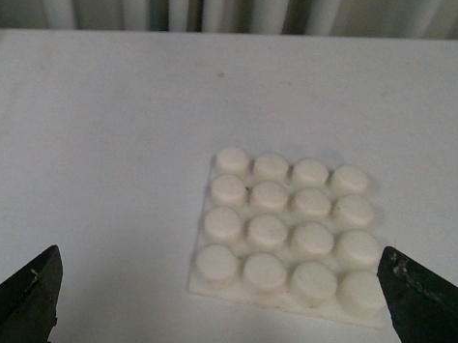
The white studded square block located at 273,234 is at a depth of 27.9 cm.
